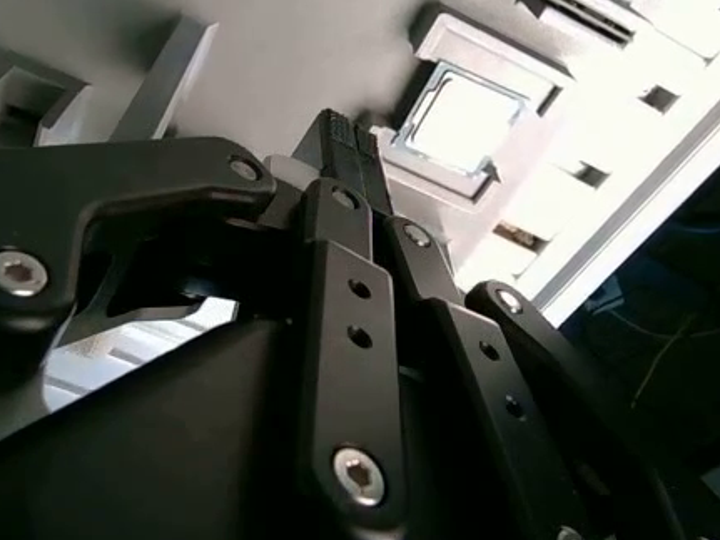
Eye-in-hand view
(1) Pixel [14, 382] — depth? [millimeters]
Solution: 72
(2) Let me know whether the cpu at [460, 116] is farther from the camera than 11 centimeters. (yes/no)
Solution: yes
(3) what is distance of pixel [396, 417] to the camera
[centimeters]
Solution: 8.0
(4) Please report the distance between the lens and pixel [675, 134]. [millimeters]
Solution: 277
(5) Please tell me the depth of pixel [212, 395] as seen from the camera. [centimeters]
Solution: 7.6
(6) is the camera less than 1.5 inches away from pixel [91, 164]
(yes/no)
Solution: no
